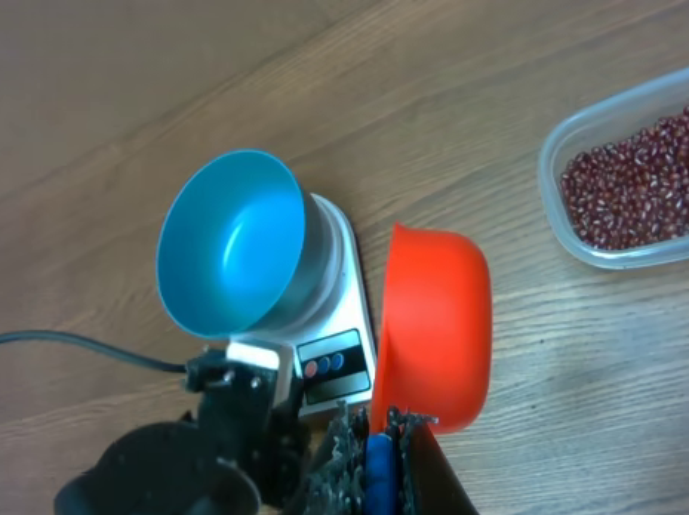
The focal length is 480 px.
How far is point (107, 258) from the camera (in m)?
0.646
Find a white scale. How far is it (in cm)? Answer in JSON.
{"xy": [325, 348], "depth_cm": 44.2}
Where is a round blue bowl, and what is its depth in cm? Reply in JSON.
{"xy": [242, 258], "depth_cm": 48.3}
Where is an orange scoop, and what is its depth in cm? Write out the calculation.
Location: (433, 375)
Edge pixels: (382, 328), (491, 340)
Size in pixels = sqrt((491 - 382)**2 + (340 - 328)**2) = 110 px
Real size ~ 2.7 cm
Distance from the camera = focal length * real size / size in pixels = 480 * 2.7 / 110 = 11.8 cm
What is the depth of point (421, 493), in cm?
6.3
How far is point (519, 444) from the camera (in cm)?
37.1
